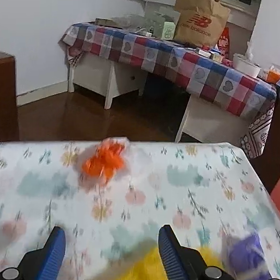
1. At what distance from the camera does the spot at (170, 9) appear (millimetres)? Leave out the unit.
1311
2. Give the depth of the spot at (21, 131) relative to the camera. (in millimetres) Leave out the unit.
1092
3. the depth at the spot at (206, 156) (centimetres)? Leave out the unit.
33.0
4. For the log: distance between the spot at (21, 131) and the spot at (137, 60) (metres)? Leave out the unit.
0.746
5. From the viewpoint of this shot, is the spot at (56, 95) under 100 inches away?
yes
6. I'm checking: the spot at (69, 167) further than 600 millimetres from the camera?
no
